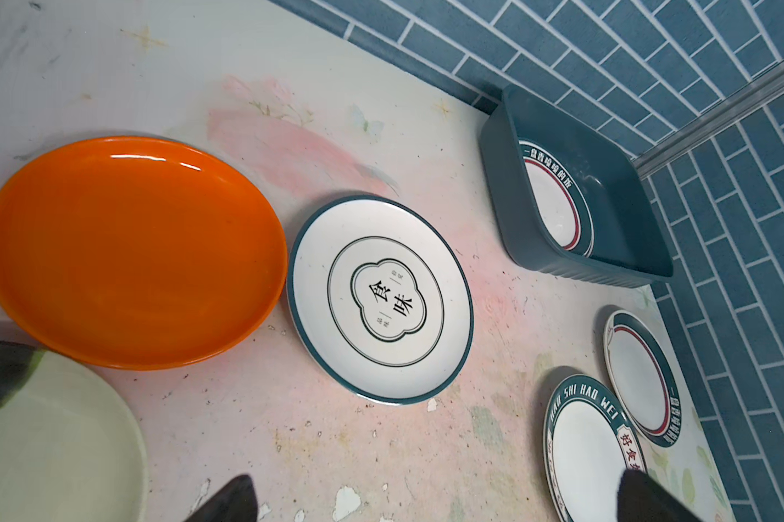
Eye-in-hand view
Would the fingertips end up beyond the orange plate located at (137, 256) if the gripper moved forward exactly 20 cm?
yes
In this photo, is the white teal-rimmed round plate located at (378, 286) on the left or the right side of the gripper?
left
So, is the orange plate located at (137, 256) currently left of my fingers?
yes
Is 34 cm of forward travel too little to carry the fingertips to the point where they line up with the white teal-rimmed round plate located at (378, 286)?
no
